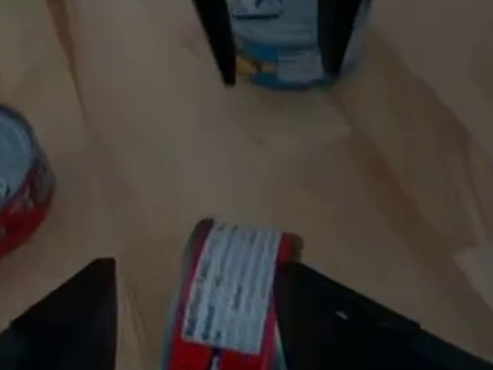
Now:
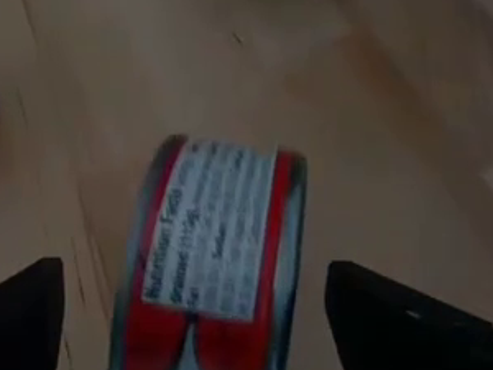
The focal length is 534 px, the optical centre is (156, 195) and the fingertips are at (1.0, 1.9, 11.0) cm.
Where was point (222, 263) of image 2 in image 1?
[238, 313]
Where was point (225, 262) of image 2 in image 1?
[241, 312]
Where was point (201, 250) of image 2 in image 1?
[224, 303]
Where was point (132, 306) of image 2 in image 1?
[174, 341]
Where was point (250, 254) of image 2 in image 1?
[258, 307]
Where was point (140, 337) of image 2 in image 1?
[178, 366]
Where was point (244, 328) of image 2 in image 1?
[253, 360]
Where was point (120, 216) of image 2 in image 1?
[158, 282]
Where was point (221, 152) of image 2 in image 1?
[239, 233]
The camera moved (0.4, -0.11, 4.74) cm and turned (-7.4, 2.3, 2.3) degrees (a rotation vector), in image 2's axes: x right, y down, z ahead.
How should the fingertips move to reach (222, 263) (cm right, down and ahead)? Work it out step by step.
Same point in image 1: (238, 313)
Lens distortion: small
Without the rotation = (238, 313) rotated by (7.4, -2.3, -2.3) degrees = (218, 239)
Disparity in y = 239 - 263 = -24 px
Pixels from centre = 239 - 195 = 44 px
Depth = (focal length · move down - pixels from centre · move ahead) / disparity = (534 · (-0.11) - 44 · 4.74) / (-24) = (-58.74 - 208.56) / (-24) = -267.3 / (-24) = 11.1 cm
Right of the camera = (x - centre x) · depth / focal length = (222 - 156) · 11.1 / 534 = 1.4 cm
Down from the camera = (y - centre y) · depth / focal length = (263 - 195) · 11.1 / 534 = 1.4 cm
Offset = (right, down, depth) - fingertips = (1.4, 1.4, 11.1) - (1.0, 1.9, 11.0) = (0.4, -0.5, 0.1) cm
Is that point where the fingertips would close? yes
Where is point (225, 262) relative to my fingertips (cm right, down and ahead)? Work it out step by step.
Same point in image 1: (241, 312)
Lens distortion: small
Without the rotation = (241, 312) rotated by (7.4, -2.3, -2.3) degrees = (221, 238)
Disparity in y = 238 - 262 = -24 px
Pixels from centre = 238 - 195 = 43 px
Depth = (focal length · move down - pixels from centre · move ahead) / disparity = (534 · (-0.11) - 43 · 4.74) / (-24) = (-58.74 - 203.82) / (-24) = -262.56 / (-24) = 10.9 cm
Right of the camera = (x - centre x) · depth / focal length = (225 - 156) · 10.9 / 534 = 1.4 cm
Down from the camera = (y - centre y) · depth / focal length = (262 - 195) · 10.9 / 534 = 1.4 cm
Offset = (right, down, depth) - fingertips = (1.4, 1.4, 10.9) - (1.0, 1.9, 11.0) = (0.4, -0.5, -0.1) cm
Is that point where the fingertips would close? yes
